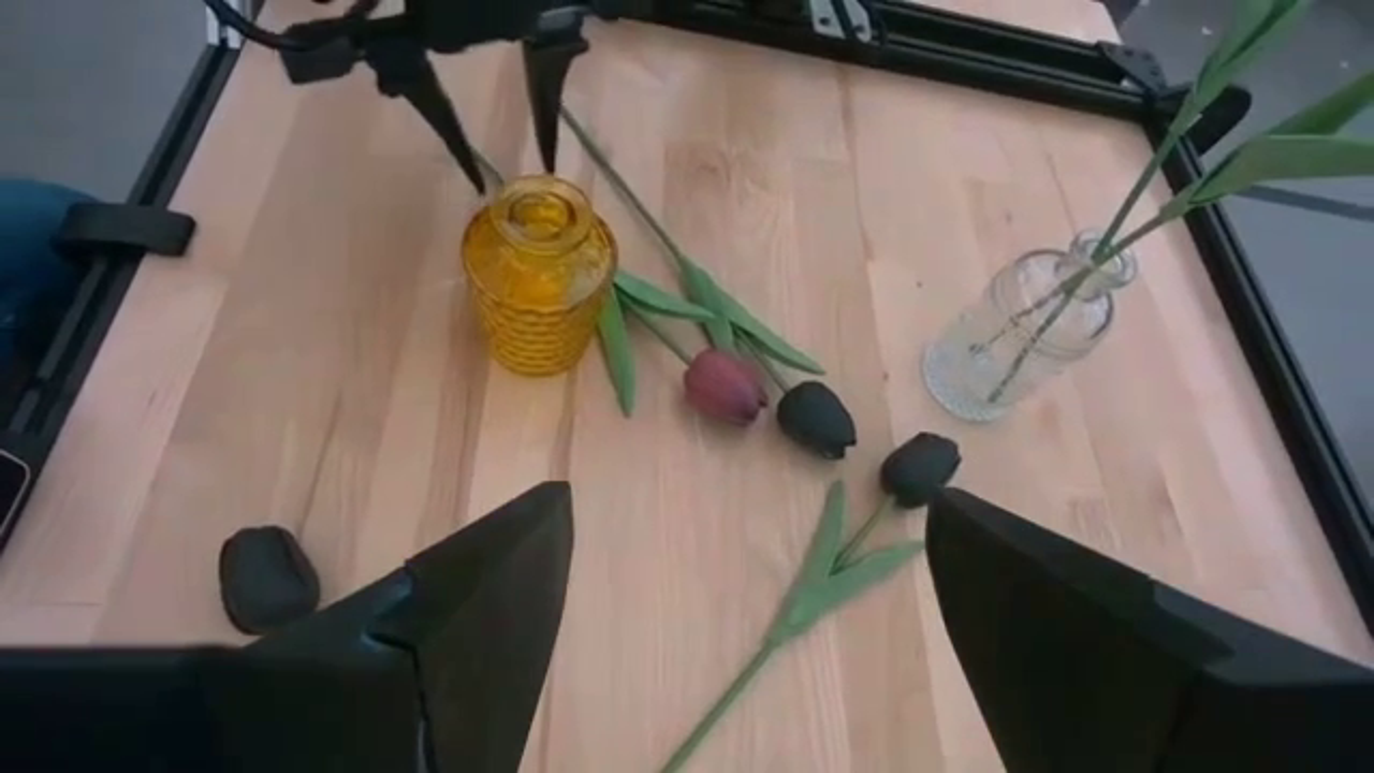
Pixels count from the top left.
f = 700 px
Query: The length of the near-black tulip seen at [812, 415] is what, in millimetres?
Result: approx. 44 mm
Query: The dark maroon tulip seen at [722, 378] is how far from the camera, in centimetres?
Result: approx. 37 cm
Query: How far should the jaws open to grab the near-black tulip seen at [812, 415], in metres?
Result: approx. 0.03 m
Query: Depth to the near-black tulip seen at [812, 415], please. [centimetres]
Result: approx. 37 cm
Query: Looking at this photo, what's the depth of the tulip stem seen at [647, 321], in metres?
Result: approx. 0.40 m
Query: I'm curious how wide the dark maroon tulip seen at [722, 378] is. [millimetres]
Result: approx. 44 mm
